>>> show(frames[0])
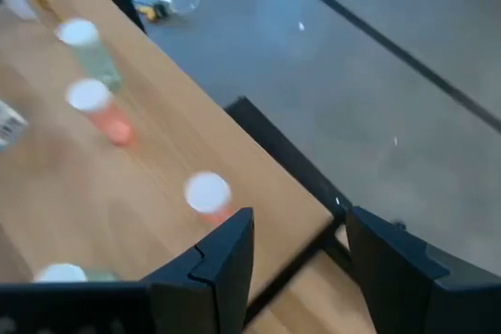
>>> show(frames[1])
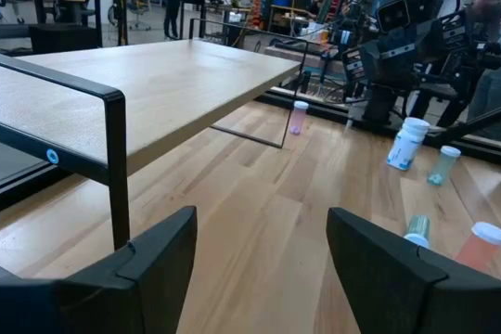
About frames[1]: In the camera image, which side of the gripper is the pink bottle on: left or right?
right
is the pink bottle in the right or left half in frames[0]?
left
